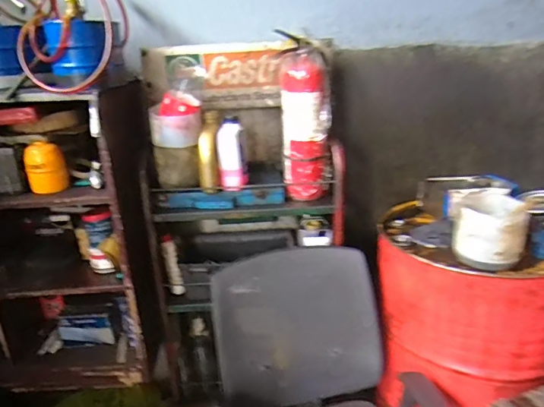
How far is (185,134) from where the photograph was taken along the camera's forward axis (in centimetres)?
130.1

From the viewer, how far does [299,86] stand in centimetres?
130.3

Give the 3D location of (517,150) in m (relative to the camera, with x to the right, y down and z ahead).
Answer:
(0.967, -0.208, 1.709)

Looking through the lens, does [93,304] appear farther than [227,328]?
Yes

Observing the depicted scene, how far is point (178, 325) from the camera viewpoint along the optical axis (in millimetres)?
1717

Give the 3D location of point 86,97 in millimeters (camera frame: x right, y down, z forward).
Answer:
(-475, -271, 1107)

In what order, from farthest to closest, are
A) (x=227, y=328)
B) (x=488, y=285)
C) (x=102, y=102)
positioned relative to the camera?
(x=227, y=328) → (x=102, y=102) → (x=488, y=285)

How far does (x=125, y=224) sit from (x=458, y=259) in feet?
3.071

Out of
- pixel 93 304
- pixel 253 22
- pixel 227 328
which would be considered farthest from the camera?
pixel 253 22

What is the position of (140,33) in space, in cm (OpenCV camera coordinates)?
(-44.3, -57.3, 145.5)

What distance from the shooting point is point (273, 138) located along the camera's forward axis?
5.382 ft

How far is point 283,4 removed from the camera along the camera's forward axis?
169.4 centimetres

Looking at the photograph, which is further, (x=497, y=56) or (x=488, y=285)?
(x=497, y=56)

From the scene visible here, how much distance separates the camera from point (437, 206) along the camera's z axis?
1.531 meters

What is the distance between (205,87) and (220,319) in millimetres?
749

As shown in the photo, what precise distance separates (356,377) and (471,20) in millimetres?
1326

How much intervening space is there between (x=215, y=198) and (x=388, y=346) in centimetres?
72.6

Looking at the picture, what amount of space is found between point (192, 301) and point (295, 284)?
0.398 metres

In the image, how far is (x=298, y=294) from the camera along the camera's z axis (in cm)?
138.0

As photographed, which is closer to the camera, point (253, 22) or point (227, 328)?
point (227, 328)

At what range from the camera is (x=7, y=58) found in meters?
1.220

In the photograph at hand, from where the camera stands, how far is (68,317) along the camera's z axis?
1.498m

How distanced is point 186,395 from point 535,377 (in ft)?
3.855
